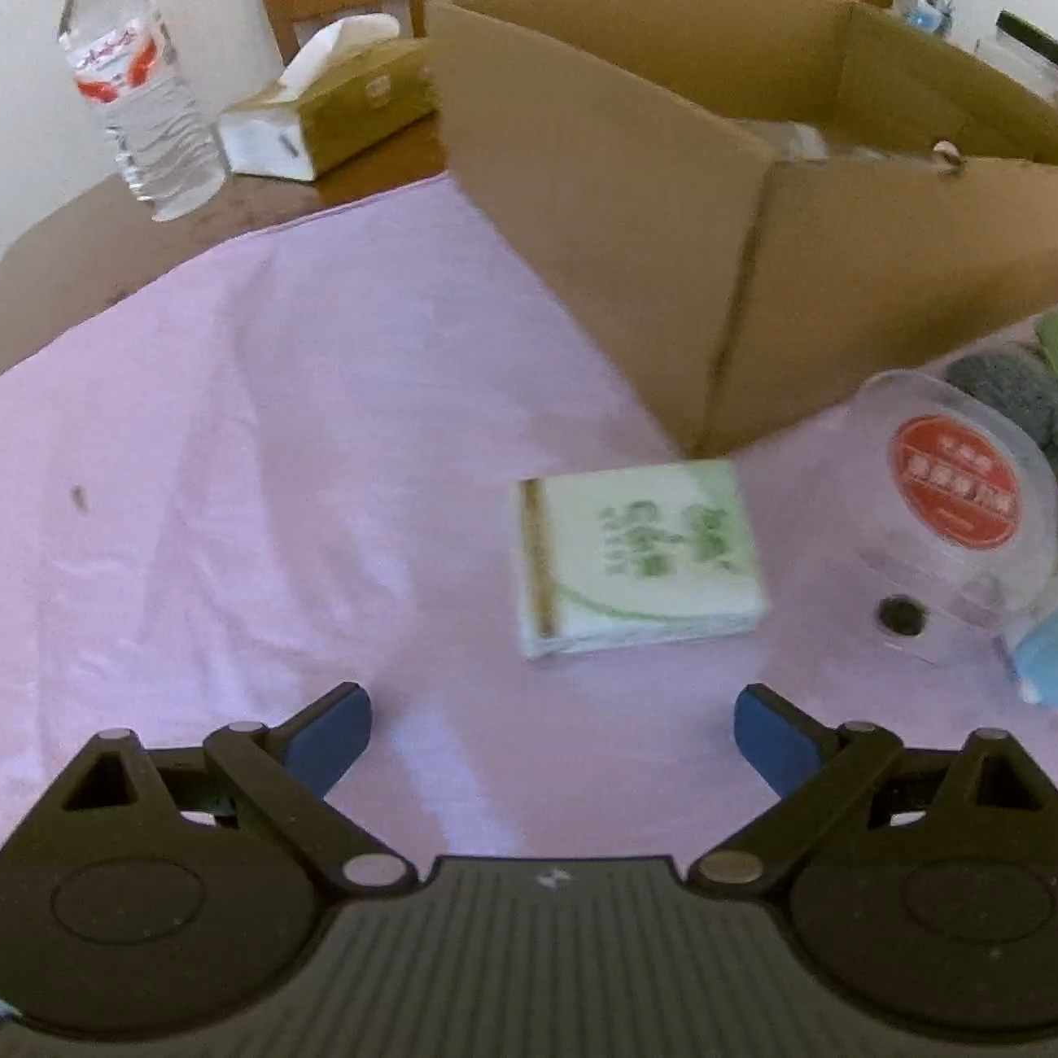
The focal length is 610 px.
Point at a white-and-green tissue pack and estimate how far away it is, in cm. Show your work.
Pixel: (632, 561)
Edge pixels: (519, 570), (755, 542)
Apparent size = √((755 - 519)² + (570 - 542)²) = 238 px
True size ≈ 6.2 cm
Distance from the camera = focal length · true size / apparent size = 610 · 6.2 / 238 = 15.9 cm
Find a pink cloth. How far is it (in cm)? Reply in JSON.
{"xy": [233, 455], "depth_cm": 19.3}
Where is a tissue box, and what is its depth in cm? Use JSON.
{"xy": [333, 107], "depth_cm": 26.9}
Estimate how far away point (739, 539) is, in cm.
15.5
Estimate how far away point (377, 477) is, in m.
0.188
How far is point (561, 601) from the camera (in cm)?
14.8
